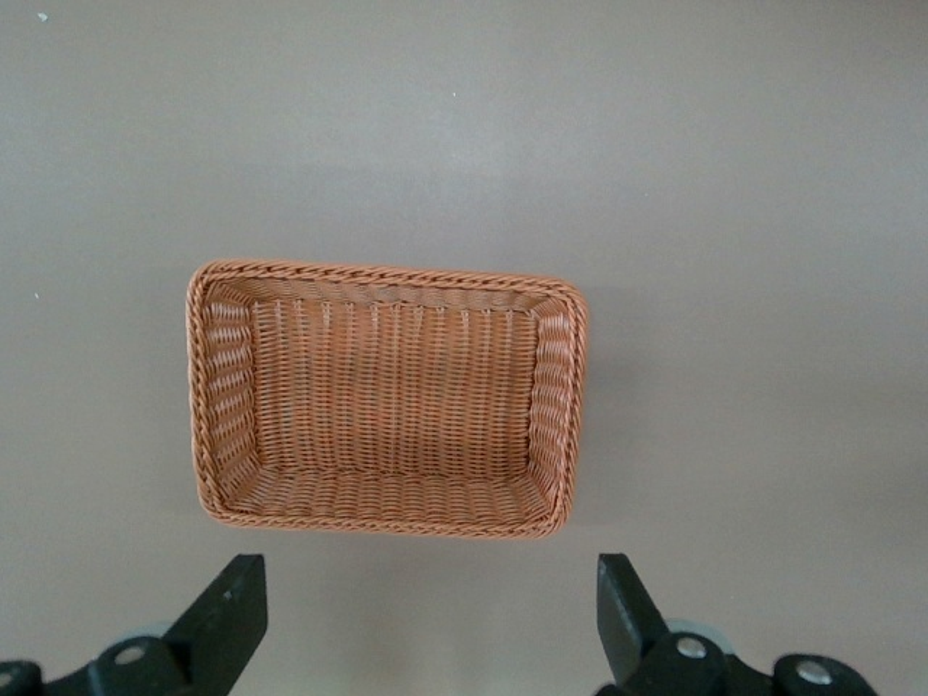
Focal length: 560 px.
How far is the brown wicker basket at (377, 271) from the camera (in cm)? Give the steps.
Physical span: about 33.8 cm
Edge pixels: (190, 389), (580, 411)
Apparent span = sqrt((580 - 190)^2 + (411 - 389)^2) = 391 px
Depth = focal length * physical span / apparent span = 560 * 33.8 / 391 = 48.4 cm
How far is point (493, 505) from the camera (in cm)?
53.0
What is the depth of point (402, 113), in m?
0.498
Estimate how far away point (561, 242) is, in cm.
52.3
